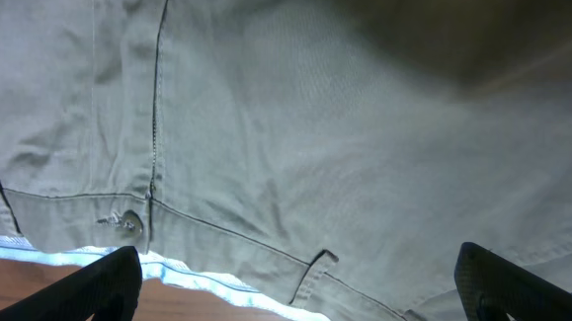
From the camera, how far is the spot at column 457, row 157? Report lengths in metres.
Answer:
0.166
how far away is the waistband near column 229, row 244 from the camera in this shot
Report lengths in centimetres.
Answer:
20.6
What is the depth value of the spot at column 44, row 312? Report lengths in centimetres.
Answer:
6.3
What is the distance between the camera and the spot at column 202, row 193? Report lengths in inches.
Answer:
7.5
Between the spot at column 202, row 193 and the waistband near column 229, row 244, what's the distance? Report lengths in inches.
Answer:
1.5
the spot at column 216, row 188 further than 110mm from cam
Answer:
Yes.
